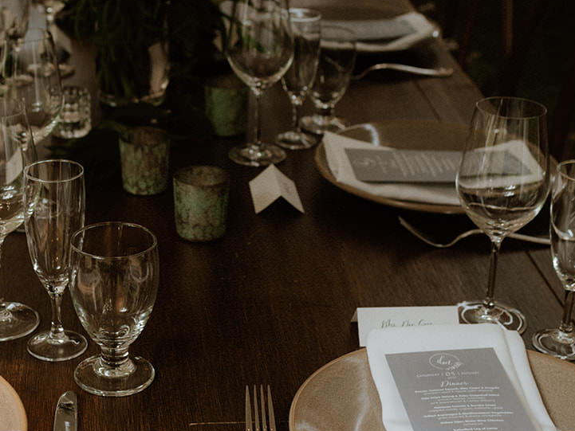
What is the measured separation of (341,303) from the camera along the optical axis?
46.3 inches

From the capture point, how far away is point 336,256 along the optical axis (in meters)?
1.27

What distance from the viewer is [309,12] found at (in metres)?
1.64

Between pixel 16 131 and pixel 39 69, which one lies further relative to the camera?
pixel 39 69

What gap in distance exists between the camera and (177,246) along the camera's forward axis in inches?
49.9

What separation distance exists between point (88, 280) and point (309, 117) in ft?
2.70

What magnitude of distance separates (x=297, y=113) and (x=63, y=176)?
0.67 m

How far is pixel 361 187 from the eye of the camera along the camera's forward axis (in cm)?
136

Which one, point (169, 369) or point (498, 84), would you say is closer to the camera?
point (169, 369)

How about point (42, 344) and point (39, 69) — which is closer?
point (42, 344)

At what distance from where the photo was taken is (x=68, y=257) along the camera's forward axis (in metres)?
1.04

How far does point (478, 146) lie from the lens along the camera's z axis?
1.17 metres

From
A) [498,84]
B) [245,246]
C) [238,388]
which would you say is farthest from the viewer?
[498,84]

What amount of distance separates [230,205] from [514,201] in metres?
0.38

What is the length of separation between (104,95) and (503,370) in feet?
2.89

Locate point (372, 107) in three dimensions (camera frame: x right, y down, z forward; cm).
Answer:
(14, -18, 176)

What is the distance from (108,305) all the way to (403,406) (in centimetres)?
27

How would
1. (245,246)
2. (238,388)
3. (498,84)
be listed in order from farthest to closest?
(498,84) → (245,246) → (238,388)

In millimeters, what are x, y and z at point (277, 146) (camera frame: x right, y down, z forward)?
(-15, -101, 1562)

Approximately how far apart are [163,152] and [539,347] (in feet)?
1.76

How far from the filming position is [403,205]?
52.7 inches

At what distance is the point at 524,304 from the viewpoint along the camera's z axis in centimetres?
120

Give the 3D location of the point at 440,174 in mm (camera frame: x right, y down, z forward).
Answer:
(198, -54, 1411)
